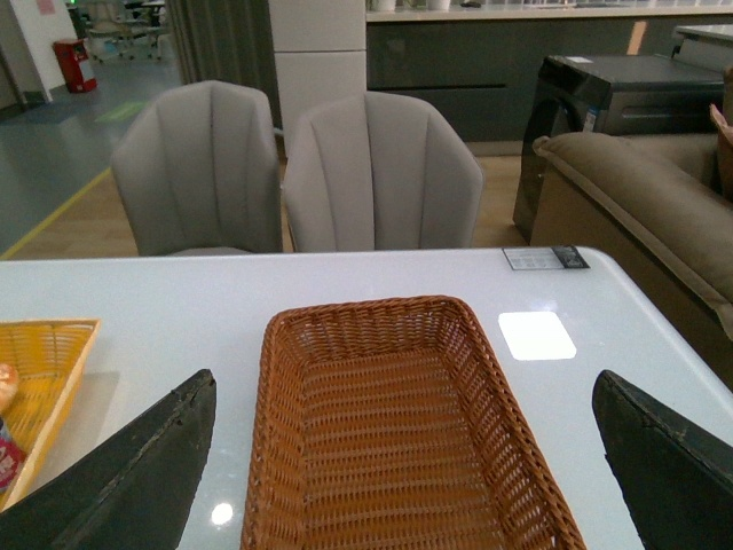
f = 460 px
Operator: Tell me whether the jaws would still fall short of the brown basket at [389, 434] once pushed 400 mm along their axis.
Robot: nope
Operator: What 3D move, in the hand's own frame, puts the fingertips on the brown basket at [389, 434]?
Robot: right 15 mm, down 310 mm and forward 257 mm
